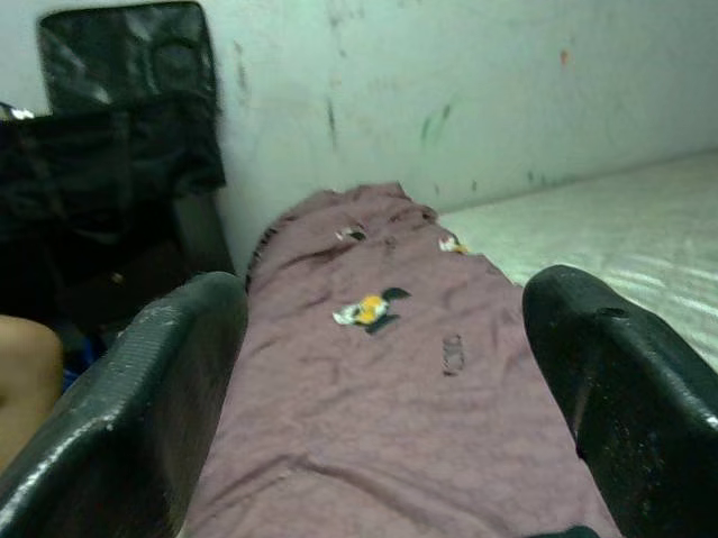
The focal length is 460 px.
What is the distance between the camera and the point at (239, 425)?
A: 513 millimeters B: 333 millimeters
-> A
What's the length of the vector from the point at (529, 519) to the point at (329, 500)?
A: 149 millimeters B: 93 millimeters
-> A
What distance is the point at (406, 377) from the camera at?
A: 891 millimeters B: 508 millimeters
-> B
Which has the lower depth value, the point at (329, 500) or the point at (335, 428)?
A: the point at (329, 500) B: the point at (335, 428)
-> A
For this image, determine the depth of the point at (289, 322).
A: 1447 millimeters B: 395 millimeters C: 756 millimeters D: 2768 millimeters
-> C
